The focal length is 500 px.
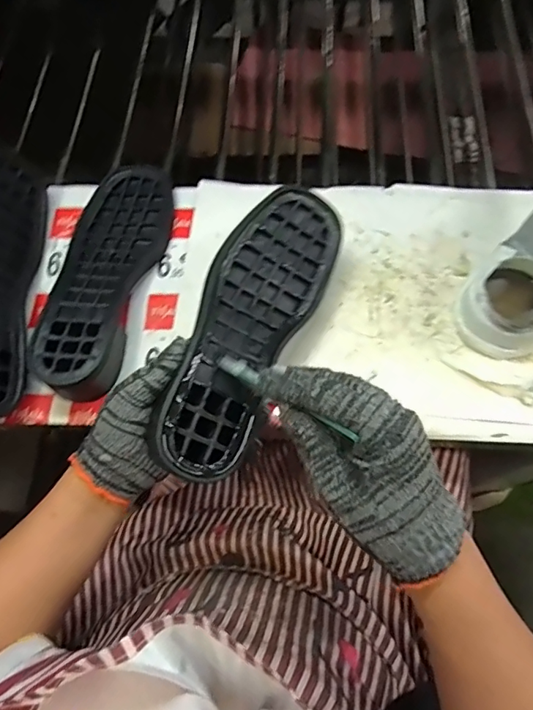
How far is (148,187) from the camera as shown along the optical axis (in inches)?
20.89

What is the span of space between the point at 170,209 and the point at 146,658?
41.8 centimetres

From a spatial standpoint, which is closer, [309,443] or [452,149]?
[309,443]

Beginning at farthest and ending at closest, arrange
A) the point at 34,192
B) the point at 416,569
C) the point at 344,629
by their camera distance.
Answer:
the point at 34,192 > the point at 344,629 > the point at 416,569

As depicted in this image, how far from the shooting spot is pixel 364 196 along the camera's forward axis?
1.722 feet

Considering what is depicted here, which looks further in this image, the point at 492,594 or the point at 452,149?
the point at 452,149

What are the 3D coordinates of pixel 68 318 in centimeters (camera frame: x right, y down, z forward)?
(-17.5, -3.2, 44.0)

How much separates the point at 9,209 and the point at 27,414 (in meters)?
0.200

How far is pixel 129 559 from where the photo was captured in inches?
20.86

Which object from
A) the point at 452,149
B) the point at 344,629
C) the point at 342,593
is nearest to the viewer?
the point at 344,629

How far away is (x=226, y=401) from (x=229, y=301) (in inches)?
3.30

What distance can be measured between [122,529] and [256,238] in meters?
0.347

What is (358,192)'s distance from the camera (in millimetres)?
528

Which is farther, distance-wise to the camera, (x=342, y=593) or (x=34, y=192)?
(x=34, y=192)

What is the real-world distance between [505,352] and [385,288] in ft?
0.404

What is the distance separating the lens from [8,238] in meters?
0.475

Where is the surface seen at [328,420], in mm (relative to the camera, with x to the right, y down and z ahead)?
(34, 36, 270)

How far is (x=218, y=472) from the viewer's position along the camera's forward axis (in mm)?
335

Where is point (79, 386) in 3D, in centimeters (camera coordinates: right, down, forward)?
(-15.6, 2.7, 41.6)

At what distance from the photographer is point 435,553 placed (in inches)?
10.32

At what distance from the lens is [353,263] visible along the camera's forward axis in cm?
49.4

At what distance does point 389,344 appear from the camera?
461 mm

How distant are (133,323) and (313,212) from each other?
0.198m
